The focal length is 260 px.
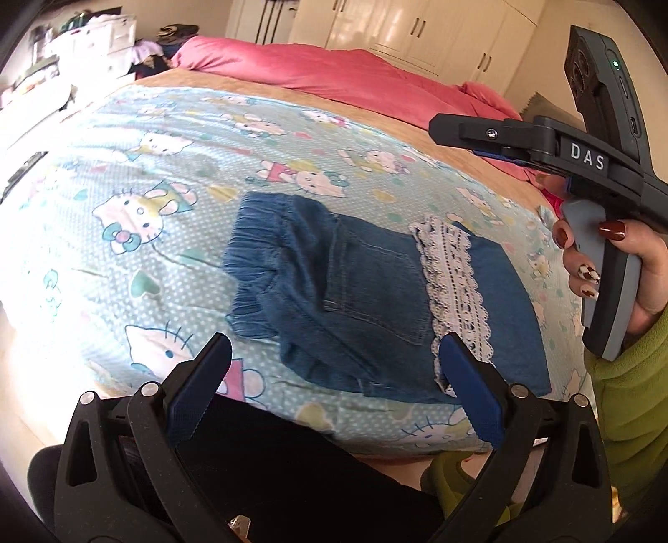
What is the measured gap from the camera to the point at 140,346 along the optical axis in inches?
5.76

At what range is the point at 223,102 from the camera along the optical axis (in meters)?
0.44

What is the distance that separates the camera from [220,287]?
0.619ft

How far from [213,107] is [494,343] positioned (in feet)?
1.96

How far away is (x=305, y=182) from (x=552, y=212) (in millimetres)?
735

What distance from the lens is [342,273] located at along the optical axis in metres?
0.18

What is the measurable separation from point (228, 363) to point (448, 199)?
424mm

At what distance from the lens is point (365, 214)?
309mm

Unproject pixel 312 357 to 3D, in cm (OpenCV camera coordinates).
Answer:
(-1.4, 6.0, 16.1)

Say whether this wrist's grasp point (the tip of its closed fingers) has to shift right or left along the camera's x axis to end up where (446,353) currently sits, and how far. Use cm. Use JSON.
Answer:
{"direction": "right", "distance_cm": 5.0}

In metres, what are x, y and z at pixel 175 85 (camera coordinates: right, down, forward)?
(-0.434, -0.494, 0.472)

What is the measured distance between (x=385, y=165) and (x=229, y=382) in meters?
0.40

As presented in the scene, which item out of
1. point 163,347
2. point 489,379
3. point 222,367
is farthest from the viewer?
point 163,347

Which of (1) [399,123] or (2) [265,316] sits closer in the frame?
(2) [265,316]

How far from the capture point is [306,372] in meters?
0.16

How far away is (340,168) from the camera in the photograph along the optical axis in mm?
369

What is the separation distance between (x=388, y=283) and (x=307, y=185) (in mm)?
174

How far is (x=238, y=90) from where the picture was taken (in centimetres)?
52.2

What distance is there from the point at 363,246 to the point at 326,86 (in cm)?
65.2

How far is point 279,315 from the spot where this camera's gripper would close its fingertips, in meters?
0.04

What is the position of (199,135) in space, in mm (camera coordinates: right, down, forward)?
(-212, -207, 327)

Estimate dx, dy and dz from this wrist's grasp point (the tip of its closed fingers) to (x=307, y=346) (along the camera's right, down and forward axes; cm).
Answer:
(-1.6, 1.6, 2.6)

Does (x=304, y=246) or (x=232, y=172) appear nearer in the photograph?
(x=304, y=246)

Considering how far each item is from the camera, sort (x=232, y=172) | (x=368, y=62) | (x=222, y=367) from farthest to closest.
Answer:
(x=368, y=62), (x=232, y=172), (x=222, y=367)

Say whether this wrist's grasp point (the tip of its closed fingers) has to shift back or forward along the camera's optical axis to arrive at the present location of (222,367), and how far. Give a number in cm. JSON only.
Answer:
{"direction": "back", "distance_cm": 3.6}

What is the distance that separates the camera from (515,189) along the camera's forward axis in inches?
27.51
